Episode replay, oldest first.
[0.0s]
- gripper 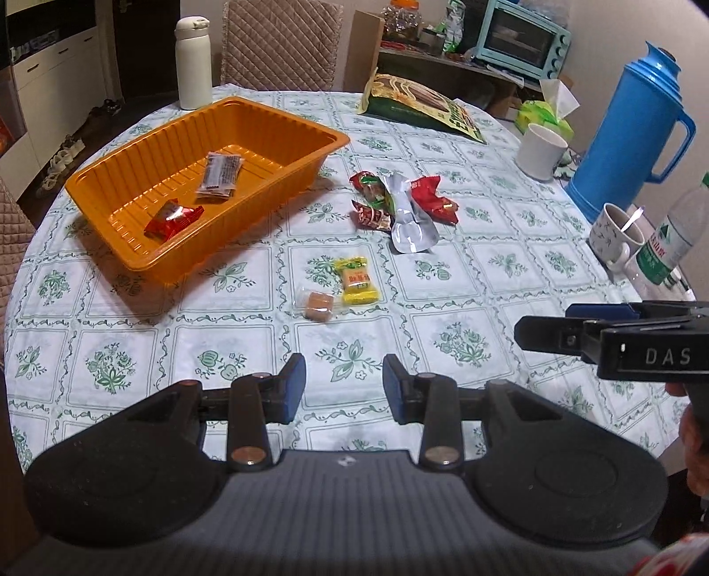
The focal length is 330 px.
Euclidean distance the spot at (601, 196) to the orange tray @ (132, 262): 644 mm.
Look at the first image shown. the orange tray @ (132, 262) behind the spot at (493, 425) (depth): 128 mm.
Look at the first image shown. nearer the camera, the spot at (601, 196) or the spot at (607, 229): The spot at (607, 229).
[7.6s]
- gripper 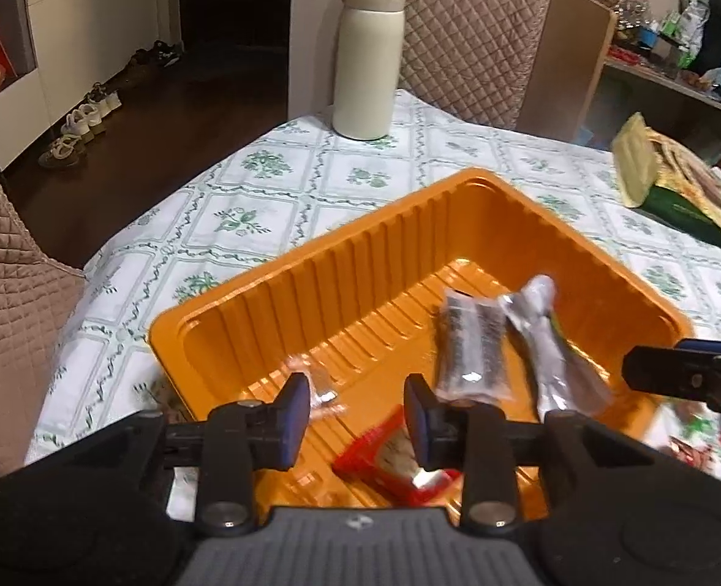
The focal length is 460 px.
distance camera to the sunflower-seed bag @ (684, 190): 419 mm.
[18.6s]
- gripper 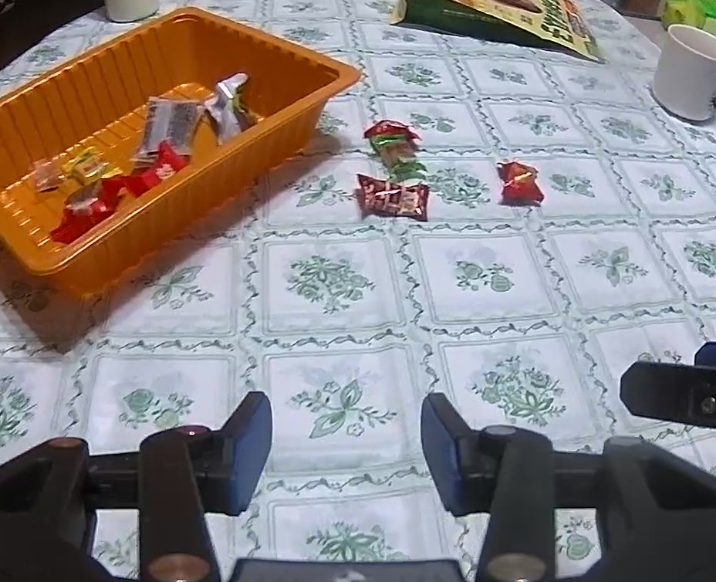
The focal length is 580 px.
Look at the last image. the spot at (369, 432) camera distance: 296 mm.
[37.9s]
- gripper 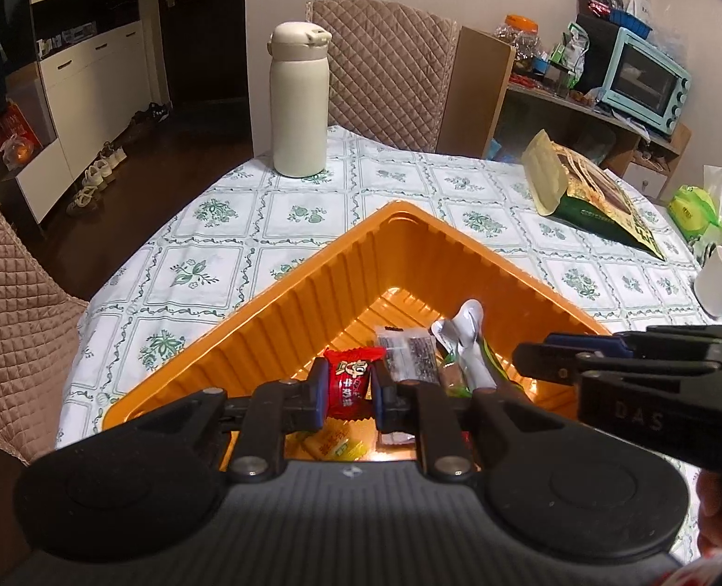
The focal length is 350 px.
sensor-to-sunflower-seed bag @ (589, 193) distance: 379 mm.
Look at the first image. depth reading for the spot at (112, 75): 2003 mm.
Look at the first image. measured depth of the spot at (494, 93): 1115 mm.
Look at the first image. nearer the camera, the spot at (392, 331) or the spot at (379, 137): The spot at (392, 331).
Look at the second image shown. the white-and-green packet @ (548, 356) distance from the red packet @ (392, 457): 130 mm.
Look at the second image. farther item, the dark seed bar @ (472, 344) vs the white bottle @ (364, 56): The white bottle.
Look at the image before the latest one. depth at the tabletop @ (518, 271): 376 mm.
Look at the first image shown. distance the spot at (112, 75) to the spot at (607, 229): 3481 mm.
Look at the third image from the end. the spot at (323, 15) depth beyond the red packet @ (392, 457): 920 mm.
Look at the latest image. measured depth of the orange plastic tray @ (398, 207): 269 mm.
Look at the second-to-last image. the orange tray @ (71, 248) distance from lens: 279 mm.
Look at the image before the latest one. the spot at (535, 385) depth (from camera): 318 mm.
